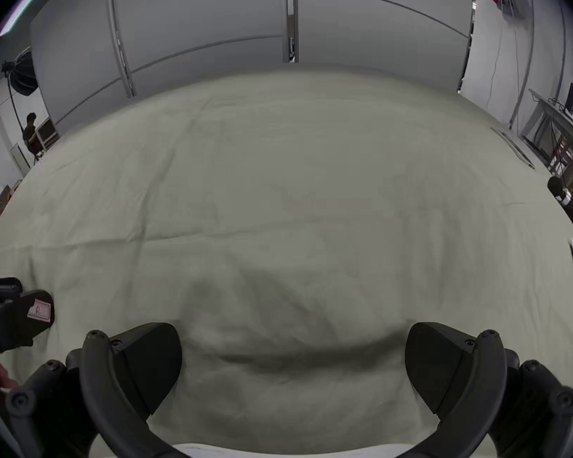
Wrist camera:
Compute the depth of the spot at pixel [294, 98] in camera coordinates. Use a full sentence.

From the viewpoint of this photo, the spot at pixel [294, 98] is 23.2 cm away.

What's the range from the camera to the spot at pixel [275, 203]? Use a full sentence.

In camera coordinates, the spot at pixel [275, 203] has a depth of 11.8 cm.

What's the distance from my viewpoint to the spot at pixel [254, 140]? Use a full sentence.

In camera coordinates, the spot at pixel [254, 140] has a depth of 16.2 cm.

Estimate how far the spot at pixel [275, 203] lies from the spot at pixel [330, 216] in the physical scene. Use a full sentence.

The direct distance between the spot at pixel [330, 216] and the spot at pixel [275, 203] works out to 3.3 cm.

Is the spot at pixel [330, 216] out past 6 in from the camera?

No.

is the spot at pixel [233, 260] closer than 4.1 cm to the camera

No.

